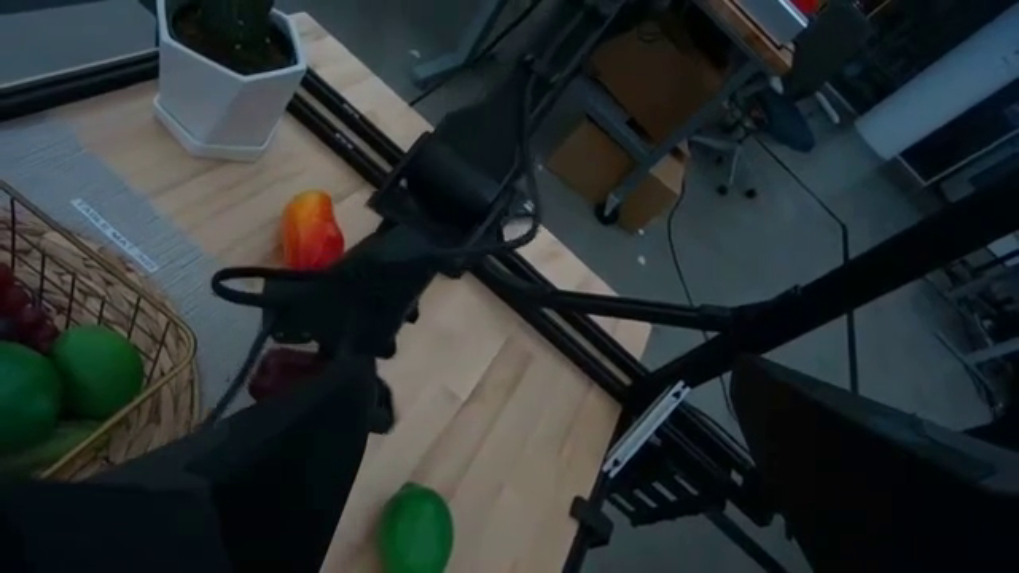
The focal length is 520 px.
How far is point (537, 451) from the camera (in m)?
0.637
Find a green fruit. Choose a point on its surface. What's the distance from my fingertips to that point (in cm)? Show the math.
Where the fingertips would meet: at (560, 381), depth ~ 11.0 cm
Green fruit: at (97, 358), depth ~ 35.5 cm
Forward = object depth - fingertip depth = 35.5 - 11.0 = 24.5 cm
Right of the fingertips ~ -29.9 cm
Down from the fingertips ~ 2.8 cm
Straight-line distance = sqrt(forward**2 + right**2 + down**2) = sqrt(24.5**2 + (-29.9)**2 + 2.8**2) = 38.8 cm
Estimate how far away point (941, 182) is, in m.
5.235
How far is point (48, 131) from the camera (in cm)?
50.9
